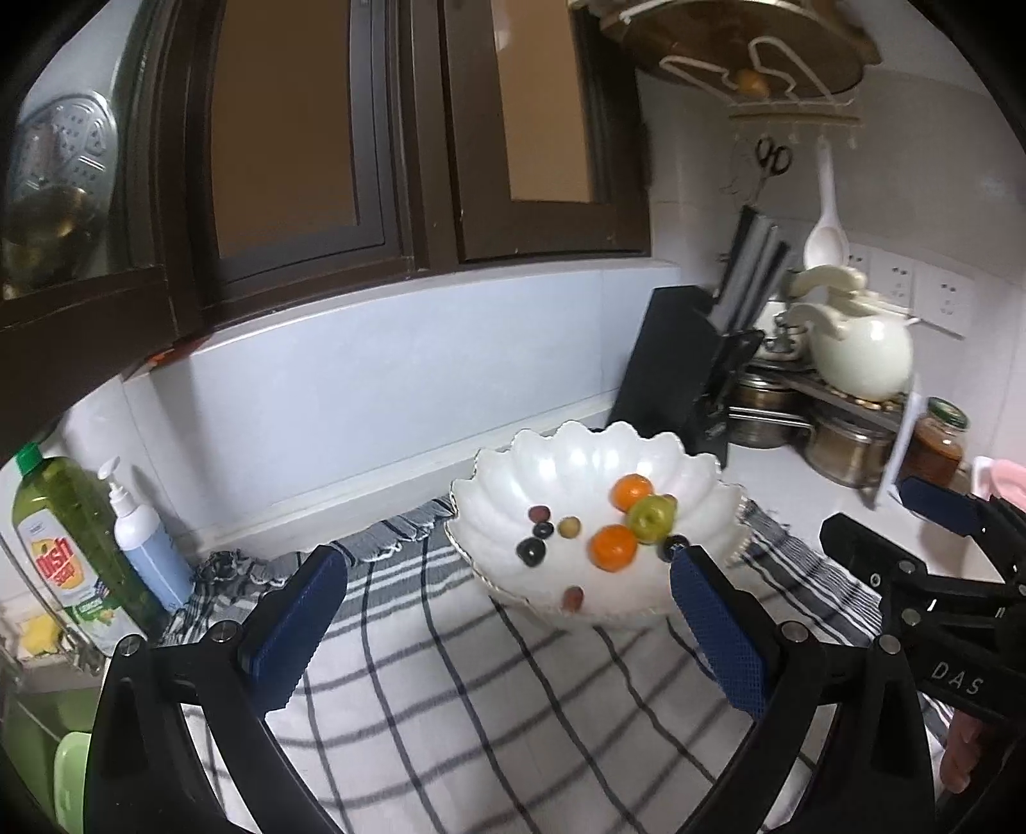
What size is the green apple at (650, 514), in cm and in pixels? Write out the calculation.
Real size ≈ 4.9 cm
Edge pixels: (646, 544), (654, 494)
Size in pixels = √((654 - 646)² + (544 - 494)²) = 51 px
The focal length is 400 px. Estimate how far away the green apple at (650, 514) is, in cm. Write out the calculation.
Depth = focal length · real size / size in pixels = 400 · 4.9 / 51 = 38.4 cm
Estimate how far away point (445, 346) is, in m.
0.429
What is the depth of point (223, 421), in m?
0.326
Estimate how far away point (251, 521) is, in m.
0.376
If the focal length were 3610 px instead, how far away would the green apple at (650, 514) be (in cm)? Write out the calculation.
Depth = focal length · real size / size in pixels = 3610 · 4.9 / 51 = 346.8 cm
